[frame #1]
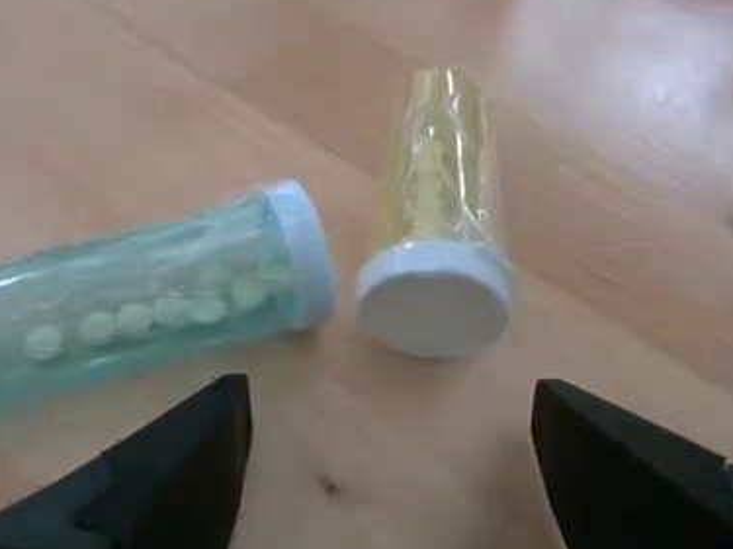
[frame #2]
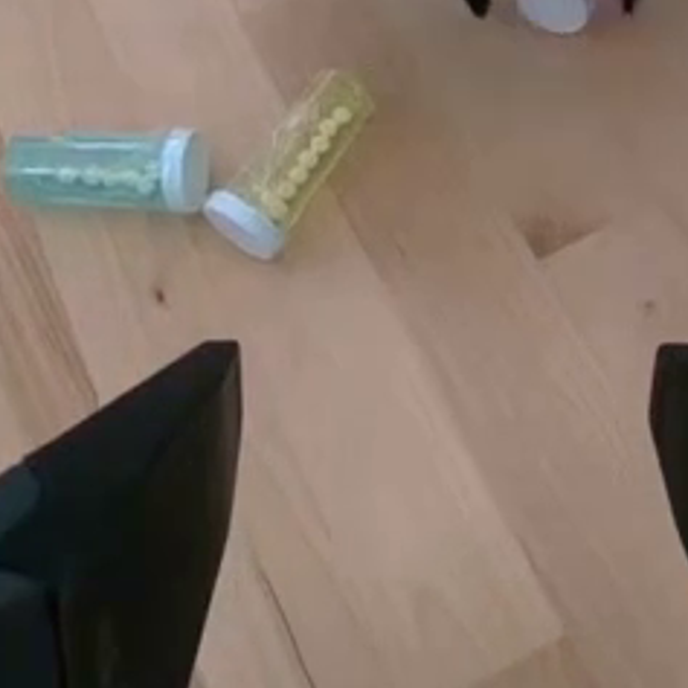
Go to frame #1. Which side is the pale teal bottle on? left
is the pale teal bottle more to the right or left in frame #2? left
